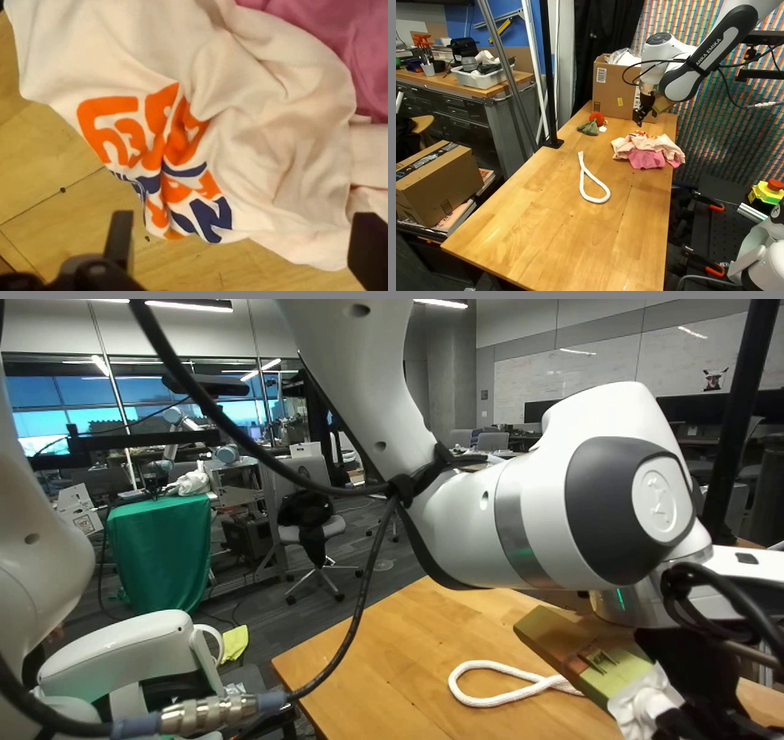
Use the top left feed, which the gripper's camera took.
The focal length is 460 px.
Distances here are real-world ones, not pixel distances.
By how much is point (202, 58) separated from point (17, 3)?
14.9cm

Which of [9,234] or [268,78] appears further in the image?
[9,234]

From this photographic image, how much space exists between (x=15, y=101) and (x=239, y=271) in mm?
239

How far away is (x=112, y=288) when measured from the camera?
107 millimetres

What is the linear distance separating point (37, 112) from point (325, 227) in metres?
0.249

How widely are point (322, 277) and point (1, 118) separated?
30.2 centimetres

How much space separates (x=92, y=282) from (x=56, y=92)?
0.209 metres

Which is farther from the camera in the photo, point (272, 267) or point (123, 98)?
point (272, 267)

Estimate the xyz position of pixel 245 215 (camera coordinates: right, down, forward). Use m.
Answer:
(0.032, 0.043, 0.290)

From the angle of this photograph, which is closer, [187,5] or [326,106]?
[187,5]

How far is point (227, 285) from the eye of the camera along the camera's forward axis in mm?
410

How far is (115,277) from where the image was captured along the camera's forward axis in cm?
11.3

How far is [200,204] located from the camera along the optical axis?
0.312 meters

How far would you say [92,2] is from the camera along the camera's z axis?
24.6 cm

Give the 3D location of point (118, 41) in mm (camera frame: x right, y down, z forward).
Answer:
(-42, -57, 255)

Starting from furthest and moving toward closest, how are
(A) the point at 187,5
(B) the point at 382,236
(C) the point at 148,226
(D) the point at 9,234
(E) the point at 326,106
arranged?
(D) the point at 9,234 → (C) the point at 148,226 → (E) the point at 326,106 → (A) the point at 187,5 → (B) the point at 382,236

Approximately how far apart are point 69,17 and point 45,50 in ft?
0.103

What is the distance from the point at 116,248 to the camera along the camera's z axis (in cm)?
13.0

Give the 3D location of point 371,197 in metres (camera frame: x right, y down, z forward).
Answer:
(0.099, 0.030, 0.266)

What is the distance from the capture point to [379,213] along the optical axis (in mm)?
273

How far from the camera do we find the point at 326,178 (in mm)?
245

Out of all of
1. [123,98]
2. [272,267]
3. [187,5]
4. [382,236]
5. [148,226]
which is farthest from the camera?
[272,267]

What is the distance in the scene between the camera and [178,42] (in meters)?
0.235
